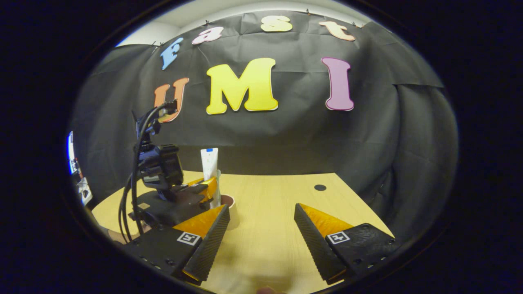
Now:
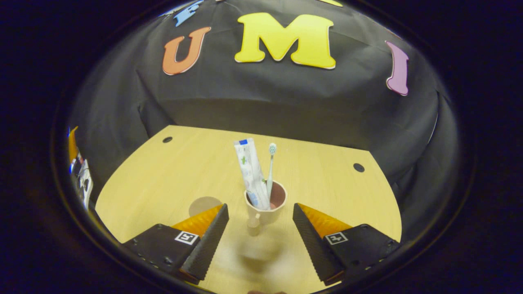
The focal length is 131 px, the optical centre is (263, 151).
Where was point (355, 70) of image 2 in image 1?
[296, 105]
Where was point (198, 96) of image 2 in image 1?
[182, 143]
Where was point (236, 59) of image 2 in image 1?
[207, 112]
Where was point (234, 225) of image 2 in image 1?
hidden
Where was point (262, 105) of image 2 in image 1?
[228, 148]
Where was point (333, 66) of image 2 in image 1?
[276, 106]
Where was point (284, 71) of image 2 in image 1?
[241, 119]
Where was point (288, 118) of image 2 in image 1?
[250, 157]
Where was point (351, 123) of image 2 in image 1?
[305, 152]
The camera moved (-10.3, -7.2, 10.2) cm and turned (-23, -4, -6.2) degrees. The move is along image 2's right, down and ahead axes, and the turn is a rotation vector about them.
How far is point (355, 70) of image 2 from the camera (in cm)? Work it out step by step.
Match in image 1: (296, 105)
Lens distortion: too large to triangulate
Estimated depth ≈ 26.6 cm
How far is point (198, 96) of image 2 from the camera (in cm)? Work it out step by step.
Match in image 1: (182, 143)
Lens distortion: too large to triangulate
Estimated depth ≈ 46.8 cm
